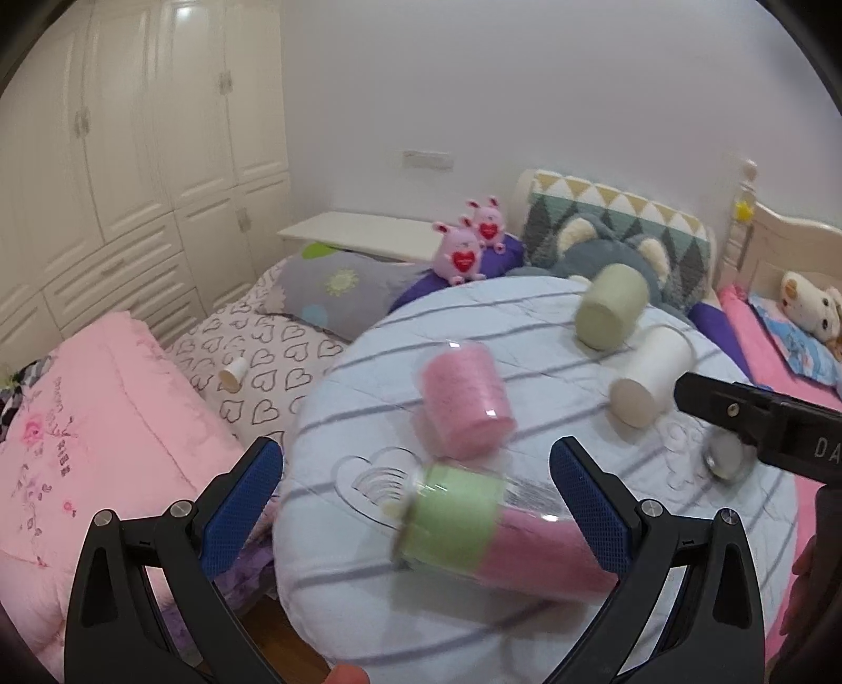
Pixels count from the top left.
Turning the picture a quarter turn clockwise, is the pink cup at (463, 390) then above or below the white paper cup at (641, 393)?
above
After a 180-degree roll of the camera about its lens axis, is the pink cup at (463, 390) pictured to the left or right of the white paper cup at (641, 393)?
right
